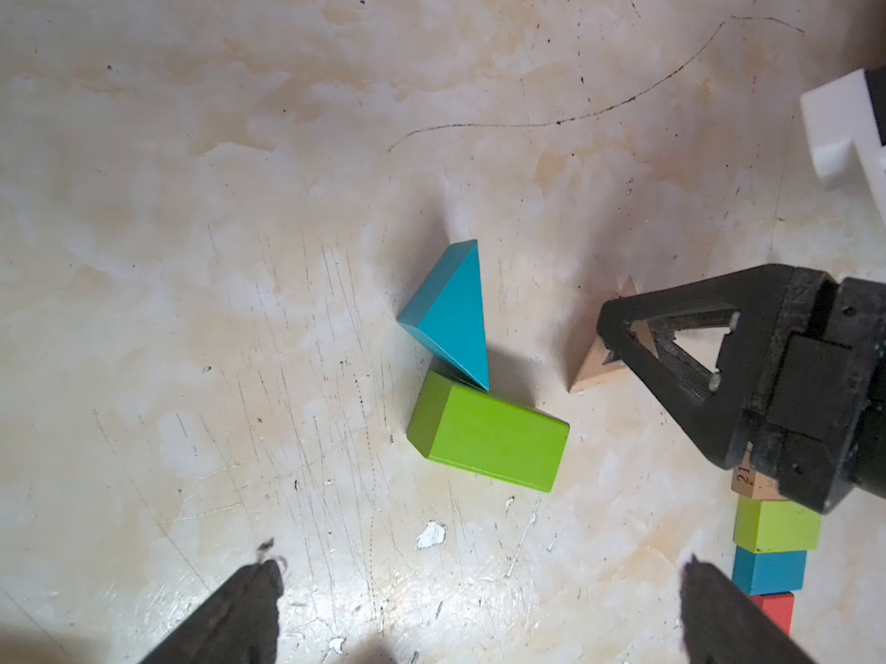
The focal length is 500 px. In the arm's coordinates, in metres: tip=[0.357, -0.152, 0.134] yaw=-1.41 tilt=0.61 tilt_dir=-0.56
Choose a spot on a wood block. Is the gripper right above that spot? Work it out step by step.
Wood block: pixel (472, 432)
Where the gripper would land: (345, 438)
Error right in the image ≈ 0.043 m
Error up in the image ≈ 0.004 m
Image right, in the arm's axes = (cos(yaw), sin(yaw)) = (cos(-1.41), sin(-1.41)) = (0.160, -0.987)
Image up, in the arm's axes = (-sin(yaw), cos(yaw)) = (0.987, 0.160)
Move = error right × image right + error up × image up = 0.043 × (0.160, -0.987) + 0.004 × (0.987, 0.160) = (0.011, -0.042) m
New position = tip + move = (0.357, -0.152) + (0.011, -0.042) = (0.368, -0.194) m
Distance to move = √(0.011² + (-0.042)²) = 0.043 m
Lined up (within 0.02 m)? 0.043 ≥ 0.02, so no
